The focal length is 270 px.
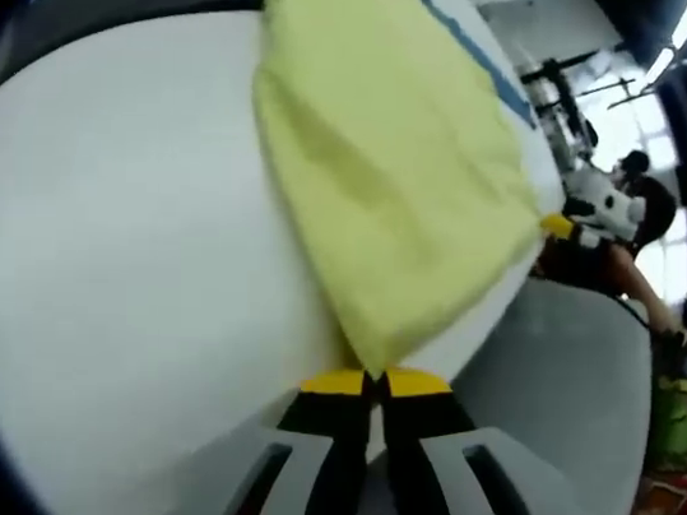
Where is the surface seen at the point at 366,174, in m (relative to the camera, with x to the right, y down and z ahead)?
(0.011, -0.042, 0.131)

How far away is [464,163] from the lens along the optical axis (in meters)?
0.194

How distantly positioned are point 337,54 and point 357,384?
17.4 cm

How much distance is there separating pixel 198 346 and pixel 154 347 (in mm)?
17

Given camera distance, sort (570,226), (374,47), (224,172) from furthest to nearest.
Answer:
(570,226) > (374,47) > (224,172)

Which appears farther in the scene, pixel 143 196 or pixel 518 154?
pixel 518 154

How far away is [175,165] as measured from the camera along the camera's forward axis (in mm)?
86

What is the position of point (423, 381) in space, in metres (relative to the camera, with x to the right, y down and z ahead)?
(0.029, 0.047, 0.091)

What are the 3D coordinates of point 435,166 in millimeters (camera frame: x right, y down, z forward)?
(61, -61, 167)

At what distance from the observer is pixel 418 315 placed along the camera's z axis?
135mm

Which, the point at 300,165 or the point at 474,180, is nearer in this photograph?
the point at 300,165

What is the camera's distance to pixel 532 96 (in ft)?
4.366

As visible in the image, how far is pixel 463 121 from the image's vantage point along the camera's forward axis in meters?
0.211

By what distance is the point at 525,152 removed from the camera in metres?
0.348

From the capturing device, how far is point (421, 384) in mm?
89

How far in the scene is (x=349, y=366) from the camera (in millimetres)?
119

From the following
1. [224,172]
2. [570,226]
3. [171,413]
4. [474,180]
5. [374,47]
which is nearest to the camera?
[171,413]

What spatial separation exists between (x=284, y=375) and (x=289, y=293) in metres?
0.034

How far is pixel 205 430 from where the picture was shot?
7.8cm

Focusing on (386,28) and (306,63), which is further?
(386,28)

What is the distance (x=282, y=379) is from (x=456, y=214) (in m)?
0.148

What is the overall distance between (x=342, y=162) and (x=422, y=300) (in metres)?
0.082

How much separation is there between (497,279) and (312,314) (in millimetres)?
168
